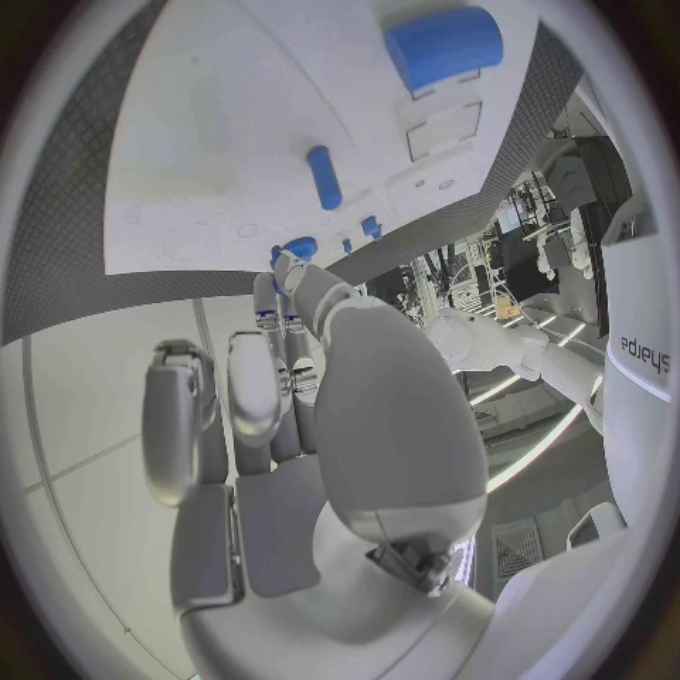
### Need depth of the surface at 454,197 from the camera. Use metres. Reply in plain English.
The z-distance from the camera to the surface at 454,197 is 0.254 metres.

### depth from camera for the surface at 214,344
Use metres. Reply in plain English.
Looking through the camera, the surface at 214,344 is about 0.980 metres away.

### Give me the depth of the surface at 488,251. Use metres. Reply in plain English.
In this image, the depth of the surface at 488,251 is roughly 2.570 metres.

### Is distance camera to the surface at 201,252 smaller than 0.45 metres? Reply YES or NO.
YES

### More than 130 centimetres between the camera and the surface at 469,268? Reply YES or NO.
YES

